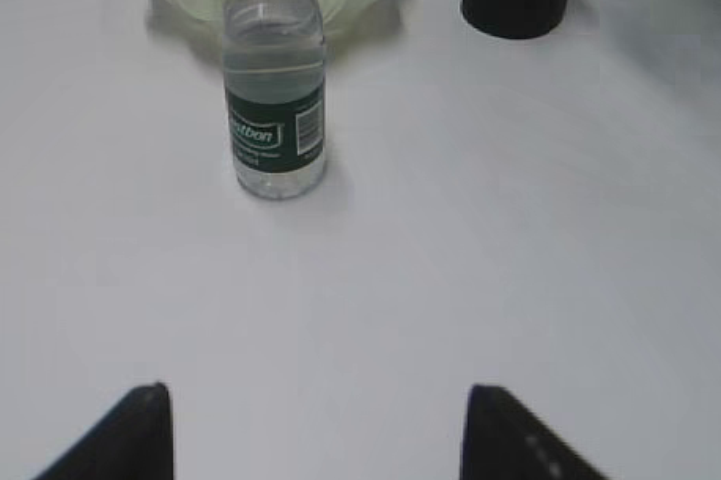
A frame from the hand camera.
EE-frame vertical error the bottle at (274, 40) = 2 cm up.
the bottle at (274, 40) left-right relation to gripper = Left.
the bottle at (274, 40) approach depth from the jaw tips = 31 cm.
